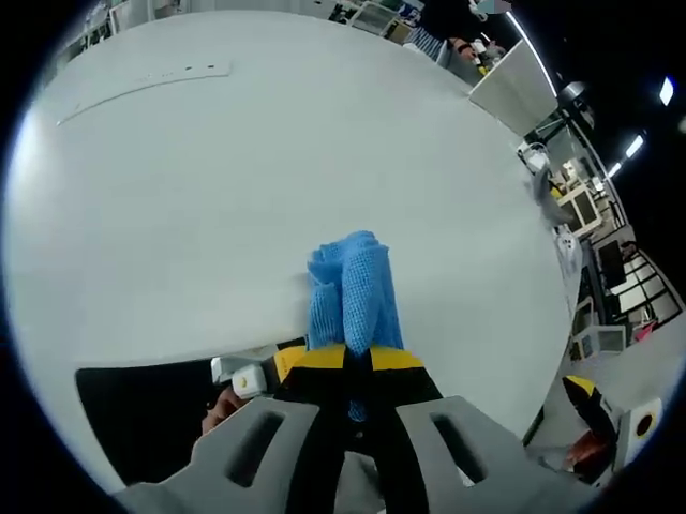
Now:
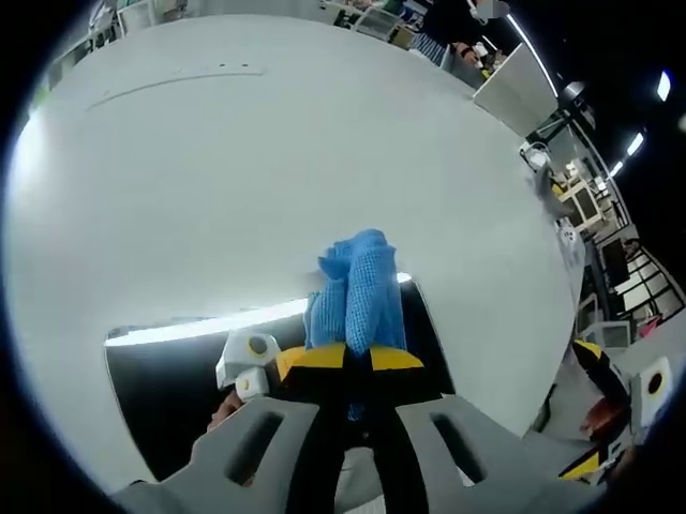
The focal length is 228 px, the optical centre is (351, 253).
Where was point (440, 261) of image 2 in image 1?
[418, 291]
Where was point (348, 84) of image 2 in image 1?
[328, 79]
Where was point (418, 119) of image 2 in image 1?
[406, 118]
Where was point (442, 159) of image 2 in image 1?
[430, 163]
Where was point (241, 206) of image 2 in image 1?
[184, 237]
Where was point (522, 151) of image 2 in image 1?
[520, 152]
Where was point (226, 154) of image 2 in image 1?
[175, 174]
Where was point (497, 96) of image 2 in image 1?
[495, 94]
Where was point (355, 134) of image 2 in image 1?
[326, 138]
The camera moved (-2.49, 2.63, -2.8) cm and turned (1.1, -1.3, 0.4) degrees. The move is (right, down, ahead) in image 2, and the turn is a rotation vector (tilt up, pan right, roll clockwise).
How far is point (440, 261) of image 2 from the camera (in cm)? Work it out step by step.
Same point in image 1: (418, 291)
Lens distortion: small
Corrected for the turn = (418, 291) rotated by (-1.1, 1.3, -0.4) degrees = (424, 295)
Shift in y = 295 - 261 = 34 px
Pixels from centre = 295 - 253 = 42 px
Depth = (focal length * move down - pixels from centre * move ahead) / shift = (228 * 2.63 - 42 * (-2.8)) / 34 = (599.64 - (-117.6)) / 34 = 717.24 / 34 = 21.1 cm
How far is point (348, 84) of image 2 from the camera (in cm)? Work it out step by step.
Same point in image 1: (328, 79)
Lens distortion: too large to triangulate
Depth by eye ~ 29.9 cm
